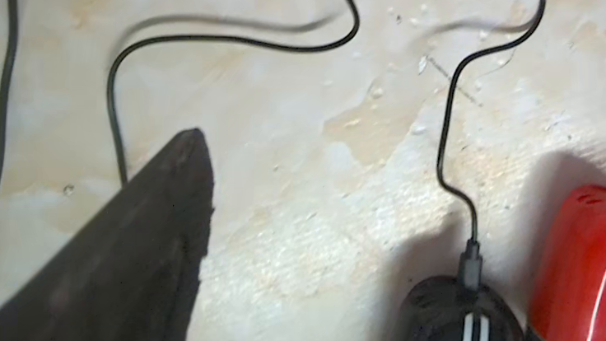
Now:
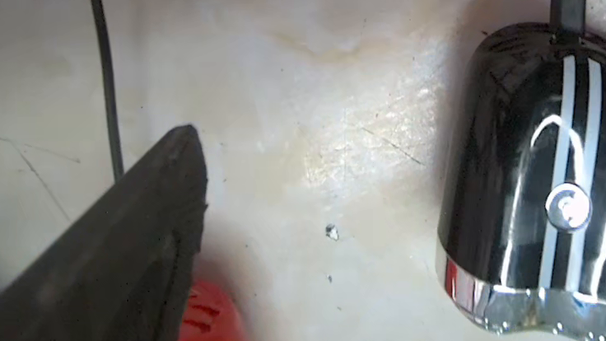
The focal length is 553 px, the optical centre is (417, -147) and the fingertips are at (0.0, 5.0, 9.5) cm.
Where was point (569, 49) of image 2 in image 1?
[469, 308]
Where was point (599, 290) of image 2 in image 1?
out of view
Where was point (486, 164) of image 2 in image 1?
out of view
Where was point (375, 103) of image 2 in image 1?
[325, 336]
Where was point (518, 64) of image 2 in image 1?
[435, 316]
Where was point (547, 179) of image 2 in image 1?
out of view
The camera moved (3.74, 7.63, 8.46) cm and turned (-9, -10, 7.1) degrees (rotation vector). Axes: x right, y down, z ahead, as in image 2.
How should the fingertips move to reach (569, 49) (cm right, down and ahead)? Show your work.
Match in image 1: (469, 308)
Lens distortion: small, but non-square pixels can throw off triangulation
Depth: about 14.5 cm
Right of the camera: about 4.0 cm
Down from the camera: about 4.8 cm
Offset = (right, down, depth) - fingertips = (4.0, 4.8, 14.5) - (0.0, 5.0, 9.5) = (4.0, -0.2, 5.0) cm
Between the fingers? no
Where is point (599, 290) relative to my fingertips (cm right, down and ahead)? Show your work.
Match in image 1: out of view, so can't triangulate
Depth: about 13.5 cm
Right of the camera: about 4.4 cm
Down from the camera: about 10.0 cm
Offset = (right, down, depth) - fingertips = (4.4, 10.0, 13.5) - (0.0, 5.0, 9.5) = (4.4, 5.0, 4.0) cm
Between the fingers? no
